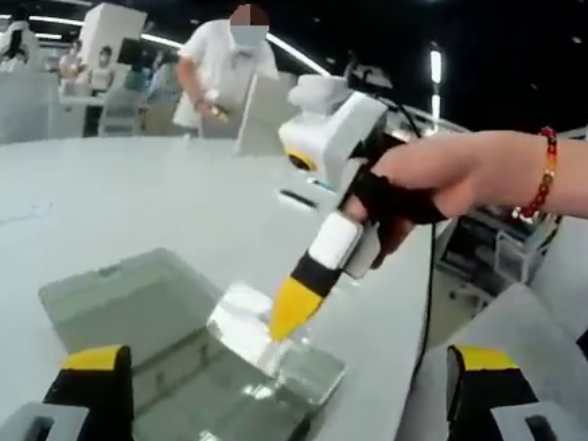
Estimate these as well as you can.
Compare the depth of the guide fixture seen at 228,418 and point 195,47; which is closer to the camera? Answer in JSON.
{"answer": "guide fixture seen at 228,418"}
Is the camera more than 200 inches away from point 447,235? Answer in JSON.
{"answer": false}
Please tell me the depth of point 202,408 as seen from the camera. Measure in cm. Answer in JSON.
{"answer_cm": 18.7}
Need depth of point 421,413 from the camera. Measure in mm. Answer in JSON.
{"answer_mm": 232}
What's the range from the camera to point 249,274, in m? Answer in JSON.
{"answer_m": 0.394}
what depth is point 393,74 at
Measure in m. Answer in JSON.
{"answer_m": 4.620}
